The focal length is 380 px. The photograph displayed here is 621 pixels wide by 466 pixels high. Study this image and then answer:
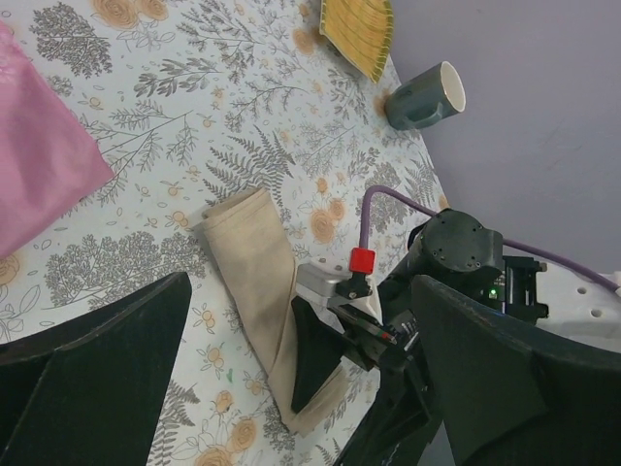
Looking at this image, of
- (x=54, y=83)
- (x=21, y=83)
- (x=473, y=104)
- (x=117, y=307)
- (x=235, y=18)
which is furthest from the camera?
(x=473, y=104)

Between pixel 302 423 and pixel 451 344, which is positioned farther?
pixel 302 423

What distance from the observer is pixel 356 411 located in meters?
0.471

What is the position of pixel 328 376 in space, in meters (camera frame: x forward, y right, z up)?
(0.409, 0.027, -0.150)

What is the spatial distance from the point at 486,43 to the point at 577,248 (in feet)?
1.348

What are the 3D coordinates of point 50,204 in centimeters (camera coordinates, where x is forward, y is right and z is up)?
(26.7, -17.9, 2.3)

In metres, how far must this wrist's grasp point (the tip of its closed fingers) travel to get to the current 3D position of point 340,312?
0.209

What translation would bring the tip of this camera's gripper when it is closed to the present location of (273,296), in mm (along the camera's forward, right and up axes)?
(242, -29, -44)

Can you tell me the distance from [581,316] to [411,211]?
1.157ft

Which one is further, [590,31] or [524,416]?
[590,31]

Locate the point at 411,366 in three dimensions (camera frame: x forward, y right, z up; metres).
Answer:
(0.292, 0.084, -0.100)

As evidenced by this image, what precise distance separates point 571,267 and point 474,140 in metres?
0.434

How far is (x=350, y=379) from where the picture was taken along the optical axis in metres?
0.474

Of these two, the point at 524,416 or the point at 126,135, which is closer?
the point at 524,416

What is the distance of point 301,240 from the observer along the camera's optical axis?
45.8 centimetres

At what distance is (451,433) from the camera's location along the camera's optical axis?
0.110 meters

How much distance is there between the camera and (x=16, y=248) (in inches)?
10.29

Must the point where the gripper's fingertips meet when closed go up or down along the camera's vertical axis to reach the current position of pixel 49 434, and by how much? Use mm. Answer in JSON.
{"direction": "down", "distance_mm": 19}

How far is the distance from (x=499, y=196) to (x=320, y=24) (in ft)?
1.571

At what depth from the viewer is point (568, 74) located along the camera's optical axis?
23.89 inches

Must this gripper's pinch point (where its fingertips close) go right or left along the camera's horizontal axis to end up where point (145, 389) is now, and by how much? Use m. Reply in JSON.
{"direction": "left", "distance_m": 0.044}

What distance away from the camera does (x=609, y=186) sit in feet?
2.090

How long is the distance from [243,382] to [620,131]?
682 mm

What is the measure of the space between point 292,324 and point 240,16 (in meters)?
0.368

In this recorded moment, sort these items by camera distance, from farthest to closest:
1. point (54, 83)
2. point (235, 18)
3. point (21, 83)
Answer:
point (235, 18)
point (54, 83)
point (21, 83)

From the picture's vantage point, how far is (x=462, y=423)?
10.2cm

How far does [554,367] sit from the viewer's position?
0.214 feet
